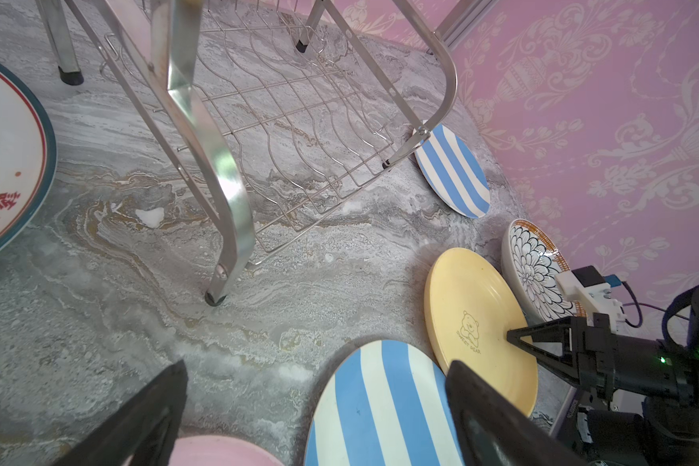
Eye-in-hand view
1. In this wrist photo, which way must the dish rack at column 238, row 105 be shifted sideways to sit at the horizontal centre? Format: JSON
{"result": "right"}
2. Using the wrist camera's axes, express the position of the striped plate at column 381, row 420 relative to the dish rack at column 238, row 105 as left/right, up/down and forward/back distances. Give it in centimetres. Round it. Use signs: + is left and down and forward. Format: JSON
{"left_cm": -16, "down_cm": 31, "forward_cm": -7}
